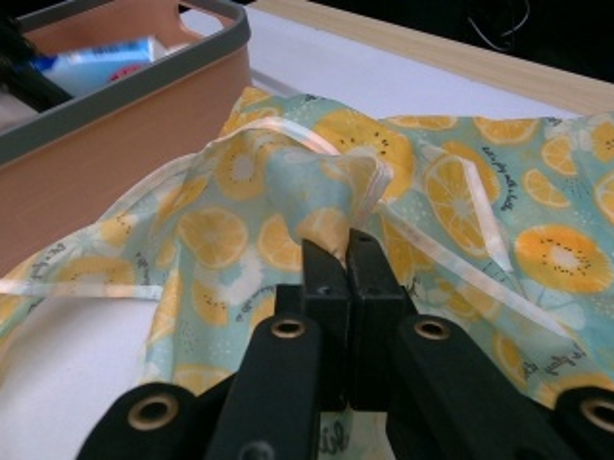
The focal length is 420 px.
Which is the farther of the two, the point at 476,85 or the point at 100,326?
the point at 476,85

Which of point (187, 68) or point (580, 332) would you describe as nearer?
point (580, 332)

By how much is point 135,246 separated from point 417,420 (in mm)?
197

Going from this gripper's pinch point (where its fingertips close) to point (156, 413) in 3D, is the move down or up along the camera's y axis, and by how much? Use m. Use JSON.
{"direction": "down", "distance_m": 0.019}

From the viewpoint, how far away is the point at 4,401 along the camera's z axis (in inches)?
8.01

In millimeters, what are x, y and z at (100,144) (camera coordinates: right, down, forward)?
(-128, -53, 253)

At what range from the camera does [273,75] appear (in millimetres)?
411

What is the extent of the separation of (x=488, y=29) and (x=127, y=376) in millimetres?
1493

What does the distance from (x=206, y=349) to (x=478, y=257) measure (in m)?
0.14

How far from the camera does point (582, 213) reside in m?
0.24

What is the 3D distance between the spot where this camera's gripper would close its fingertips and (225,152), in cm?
9.2

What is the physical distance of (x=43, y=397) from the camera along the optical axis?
0.20 meters

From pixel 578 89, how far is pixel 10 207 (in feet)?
1.48

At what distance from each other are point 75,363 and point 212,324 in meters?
0.08

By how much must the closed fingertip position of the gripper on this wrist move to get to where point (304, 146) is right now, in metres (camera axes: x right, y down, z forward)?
(-0.006, -0.039, 0.049)

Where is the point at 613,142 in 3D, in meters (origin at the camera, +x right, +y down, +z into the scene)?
(0.188, -0.054, 0.261)

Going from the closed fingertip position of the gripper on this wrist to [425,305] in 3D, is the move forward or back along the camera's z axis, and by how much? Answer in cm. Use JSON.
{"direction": "forward", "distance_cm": 8.1}

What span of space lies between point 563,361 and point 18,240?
296 mm

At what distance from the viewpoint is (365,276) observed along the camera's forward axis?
8.2 centimetres

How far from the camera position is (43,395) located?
20.3 cm

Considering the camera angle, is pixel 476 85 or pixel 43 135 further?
pixel 476 85

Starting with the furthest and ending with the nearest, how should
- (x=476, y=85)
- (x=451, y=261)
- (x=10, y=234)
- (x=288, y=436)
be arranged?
(x=476, y=85) → (x=10, y=234) → (x=451, y=261) → (x=288, y=436)

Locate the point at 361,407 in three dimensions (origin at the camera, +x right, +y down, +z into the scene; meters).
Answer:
(0.010, 0.033, 0.079)

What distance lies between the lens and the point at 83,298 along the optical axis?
235 mm

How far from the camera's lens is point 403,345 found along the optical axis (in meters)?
0.07

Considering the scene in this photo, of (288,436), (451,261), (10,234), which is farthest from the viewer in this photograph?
(10,234)

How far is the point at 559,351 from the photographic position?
0.17 metres
